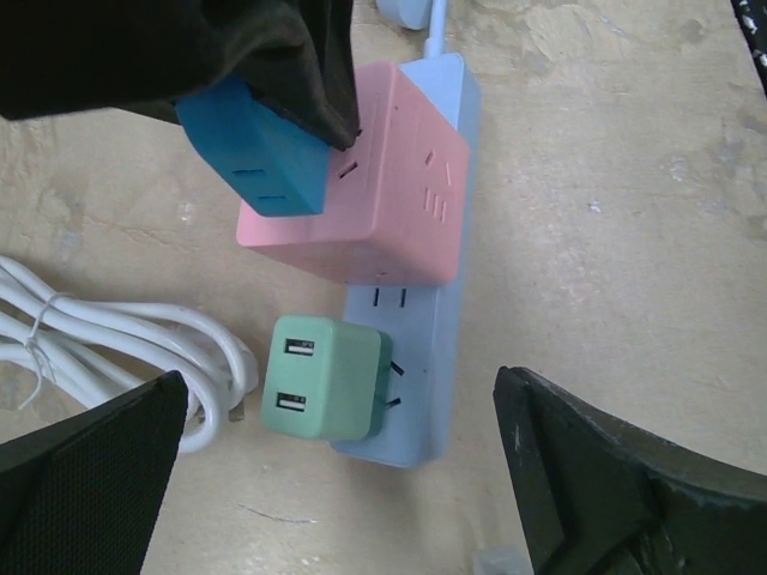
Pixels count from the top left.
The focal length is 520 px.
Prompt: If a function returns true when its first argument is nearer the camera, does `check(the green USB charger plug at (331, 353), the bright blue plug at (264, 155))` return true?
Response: no

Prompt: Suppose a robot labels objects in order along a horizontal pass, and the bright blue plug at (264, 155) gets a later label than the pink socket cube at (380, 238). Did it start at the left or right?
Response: right

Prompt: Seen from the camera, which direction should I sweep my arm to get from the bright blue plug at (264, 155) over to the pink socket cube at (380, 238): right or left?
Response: right

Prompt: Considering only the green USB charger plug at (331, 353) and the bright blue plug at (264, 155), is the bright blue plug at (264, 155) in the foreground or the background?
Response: the foreground

